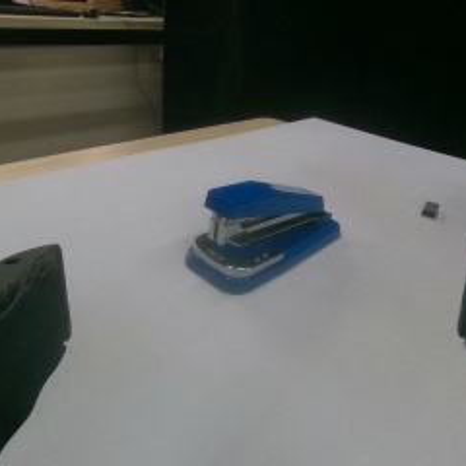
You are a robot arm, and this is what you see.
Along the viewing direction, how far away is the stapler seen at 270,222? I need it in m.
0.306 metres
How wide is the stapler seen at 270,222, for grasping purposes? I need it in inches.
2.8 inches
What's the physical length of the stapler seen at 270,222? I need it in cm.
10.8 centimetres
